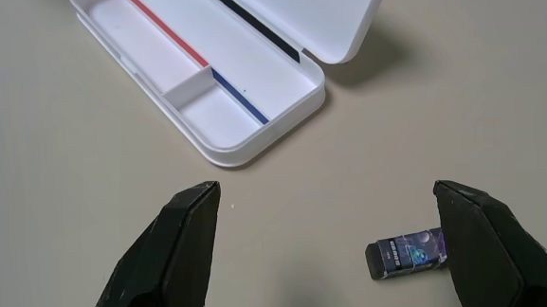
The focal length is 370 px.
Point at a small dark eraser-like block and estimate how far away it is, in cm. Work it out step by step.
Location: (405, 254)
Edge pixels: (402, 236), (410, 273)
Size in the image = √((410 - 402)² + (273 - 236)²) = 38 px
Real size ≈ 1.7 cm
Depth = focal length × real size / size in the image = 370 × 1.7 / 38 = 16.6 cm
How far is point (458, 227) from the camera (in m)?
0.106
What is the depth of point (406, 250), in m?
0.173
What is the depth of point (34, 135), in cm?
23.0
